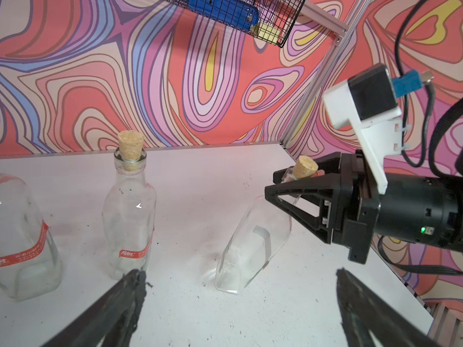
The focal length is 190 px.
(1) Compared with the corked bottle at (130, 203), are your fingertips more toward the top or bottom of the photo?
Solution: bottom
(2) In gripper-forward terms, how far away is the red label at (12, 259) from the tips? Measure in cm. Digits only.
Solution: 9
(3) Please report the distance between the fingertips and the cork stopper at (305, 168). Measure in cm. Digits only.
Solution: 14
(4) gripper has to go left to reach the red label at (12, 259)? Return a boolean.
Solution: true
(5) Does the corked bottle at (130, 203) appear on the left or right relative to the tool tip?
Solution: left
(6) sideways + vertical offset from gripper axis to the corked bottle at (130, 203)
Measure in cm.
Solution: 12 left and 4 down
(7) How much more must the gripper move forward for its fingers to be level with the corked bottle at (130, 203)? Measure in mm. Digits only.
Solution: 122
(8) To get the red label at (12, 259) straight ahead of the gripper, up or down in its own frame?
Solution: down
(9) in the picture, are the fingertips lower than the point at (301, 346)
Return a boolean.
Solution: false
